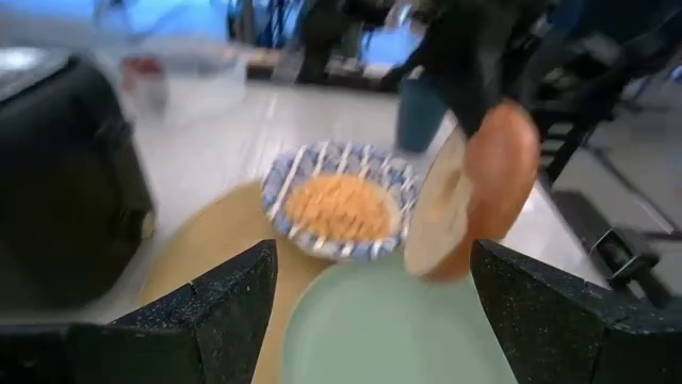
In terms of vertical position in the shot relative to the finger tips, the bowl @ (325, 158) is further up.
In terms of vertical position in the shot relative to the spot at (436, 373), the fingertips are further up.
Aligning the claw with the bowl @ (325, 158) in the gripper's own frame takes 3.6 cm left and 5.3 cm down.
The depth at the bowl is 45.1 cm.
